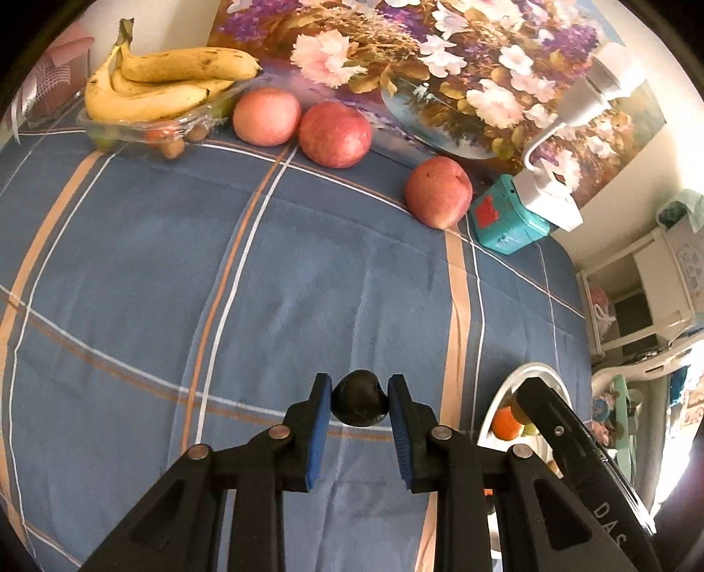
The spot at (342,113): how much farther than the small dark plum at (360,404), in centimeters? A rough figure will do. Answer in JSON. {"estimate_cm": 10}
depth check: the spot at (221,382) vs the spot at (551,345), which is farther
Answer in JSON. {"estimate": "spot at (551,345)"}
What's the depth to the spot at (287,516), in centimeters? A rough figure will do. Answer in JSON. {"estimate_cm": 15}
Depth to the spot at (170,175), please. Give it in centimeters. A rough figure will do. Answer in JSON. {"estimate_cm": 19}
The spot at (532,403): more than 6 cm from the lens or not? Answer in JSON. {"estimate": true}
what is distance of the spot at (485,383) to the camera
Give it in centimeters. A rough figure will do. Answer in JSON. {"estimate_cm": 25}
Measure the straight-line distance from the small dark plum at (360,404) to the spot at (342,113). Give it in centimeters. A rough figure will do. Answer in JSON. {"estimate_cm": 26}
